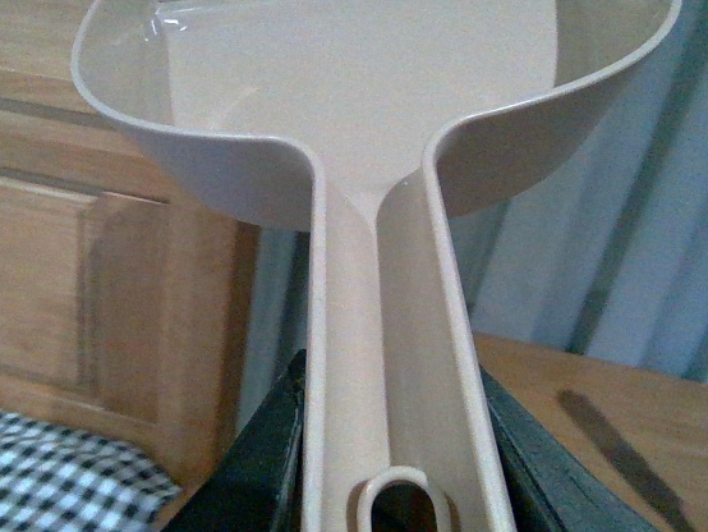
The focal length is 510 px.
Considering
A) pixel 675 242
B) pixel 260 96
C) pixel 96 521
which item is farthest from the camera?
pixel 675 242

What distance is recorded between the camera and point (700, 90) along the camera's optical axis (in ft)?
2.123

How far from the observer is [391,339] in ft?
0.352

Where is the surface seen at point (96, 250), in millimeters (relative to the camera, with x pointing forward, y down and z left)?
(442, -14, 228)

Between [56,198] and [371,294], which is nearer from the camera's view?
[371,294]

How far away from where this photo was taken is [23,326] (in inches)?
18.74

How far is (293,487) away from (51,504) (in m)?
0.437

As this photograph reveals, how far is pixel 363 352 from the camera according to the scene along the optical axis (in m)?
0.101

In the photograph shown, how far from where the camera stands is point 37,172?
1.403ft

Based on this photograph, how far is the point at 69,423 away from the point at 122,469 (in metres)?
0.089

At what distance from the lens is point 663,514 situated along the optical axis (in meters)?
0.514

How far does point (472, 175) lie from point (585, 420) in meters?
0.628

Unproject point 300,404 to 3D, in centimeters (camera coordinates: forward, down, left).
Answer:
(7.7, 2.1, 0.8)

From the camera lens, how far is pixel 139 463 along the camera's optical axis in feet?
1.540

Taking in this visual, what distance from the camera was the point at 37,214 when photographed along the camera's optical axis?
17.40 inches

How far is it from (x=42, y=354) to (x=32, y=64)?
26.5 centimetres

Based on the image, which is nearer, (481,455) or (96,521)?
(481,455)
